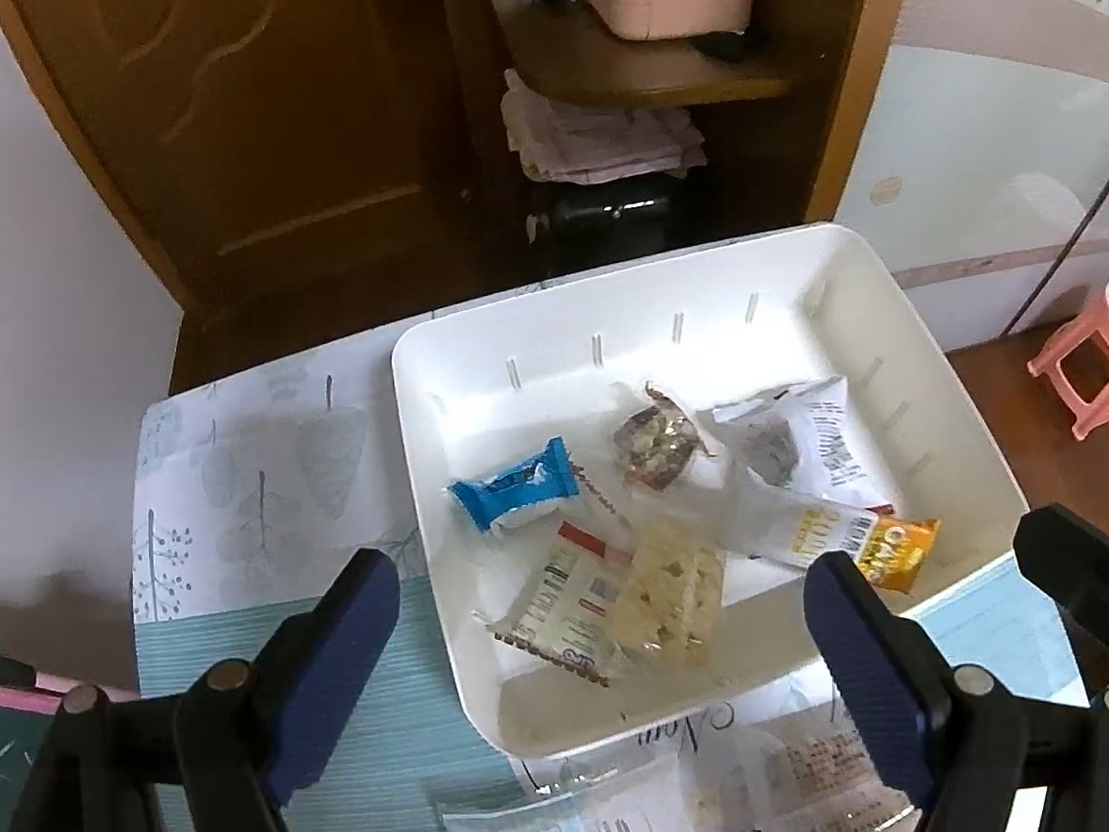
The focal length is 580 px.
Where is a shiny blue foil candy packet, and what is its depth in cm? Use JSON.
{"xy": [528, 490], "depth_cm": 34.0}
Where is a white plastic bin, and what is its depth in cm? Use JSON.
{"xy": [731, 320], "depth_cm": 41.0}
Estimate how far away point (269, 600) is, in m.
0.33
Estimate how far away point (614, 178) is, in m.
0.83
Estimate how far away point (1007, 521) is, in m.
0.26
